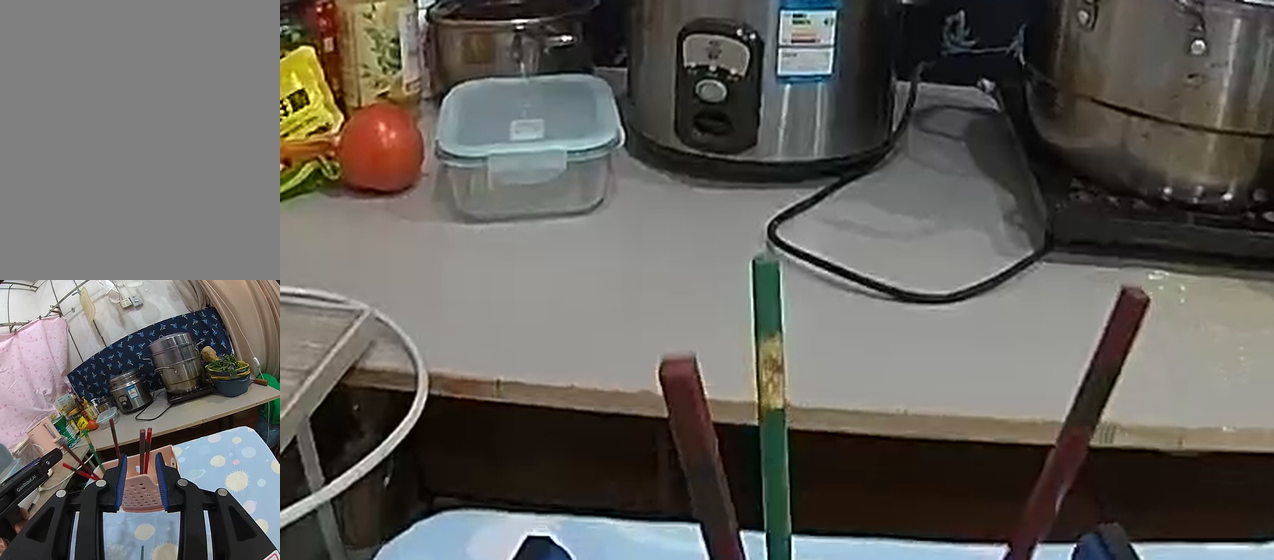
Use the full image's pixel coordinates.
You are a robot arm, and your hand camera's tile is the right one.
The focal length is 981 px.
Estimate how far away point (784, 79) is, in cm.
77.1
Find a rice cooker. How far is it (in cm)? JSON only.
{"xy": [769, 19], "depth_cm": 74.9}
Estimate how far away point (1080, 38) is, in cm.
71.8
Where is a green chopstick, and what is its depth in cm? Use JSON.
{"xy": [769, 435], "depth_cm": 25.4}
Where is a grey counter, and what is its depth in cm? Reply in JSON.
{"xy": [658, 323], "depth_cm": 61.8}
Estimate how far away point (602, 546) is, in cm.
48.5
